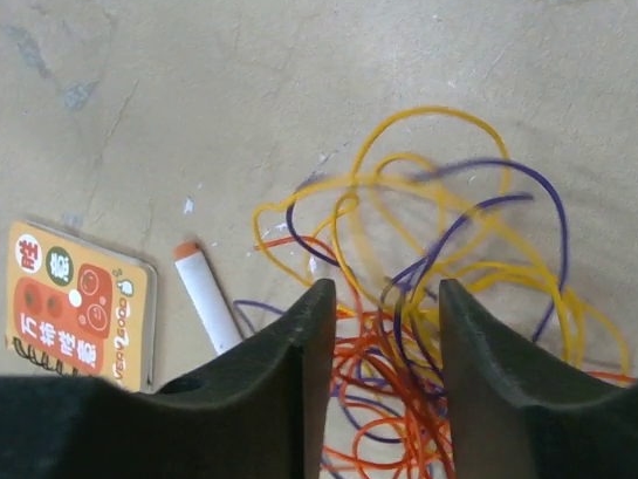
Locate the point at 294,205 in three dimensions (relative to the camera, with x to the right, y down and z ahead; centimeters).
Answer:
(-1.0, -1.5, 22.8)

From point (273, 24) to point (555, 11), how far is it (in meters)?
0.11

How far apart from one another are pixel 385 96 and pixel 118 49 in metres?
0.14

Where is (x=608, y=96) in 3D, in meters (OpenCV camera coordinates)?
(0.097, -0.048, 0.158)

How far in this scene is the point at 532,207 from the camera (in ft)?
0.58

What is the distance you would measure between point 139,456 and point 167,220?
233 mm

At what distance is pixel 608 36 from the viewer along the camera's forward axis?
0.15m

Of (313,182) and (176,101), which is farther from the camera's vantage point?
(176,101)

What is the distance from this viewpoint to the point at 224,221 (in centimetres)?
24.9

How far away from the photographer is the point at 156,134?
258 mm

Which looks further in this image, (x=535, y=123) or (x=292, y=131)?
(x=292, y=131)

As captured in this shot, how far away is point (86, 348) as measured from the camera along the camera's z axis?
299mm

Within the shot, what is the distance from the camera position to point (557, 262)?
0.579 feet

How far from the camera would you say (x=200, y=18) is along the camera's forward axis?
23.2 cm

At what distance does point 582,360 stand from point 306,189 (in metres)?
0.13

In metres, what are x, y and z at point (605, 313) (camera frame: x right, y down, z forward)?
(0.104, 0.027, 0.171)

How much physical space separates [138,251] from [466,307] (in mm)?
210

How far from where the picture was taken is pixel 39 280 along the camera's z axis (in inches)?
12.15

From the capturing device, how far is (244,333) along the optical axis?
0.26 m

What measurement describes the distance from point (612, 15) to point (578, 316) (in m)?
0.10

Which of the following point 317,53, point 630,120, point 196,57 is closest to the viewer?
point 630,120

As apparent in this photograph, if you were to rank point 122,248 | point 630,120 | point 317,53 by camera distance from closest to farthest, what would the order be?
point 630,120 → point 317,53 → point 122,248

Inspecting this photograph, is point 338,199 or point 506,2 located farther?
point 338,199
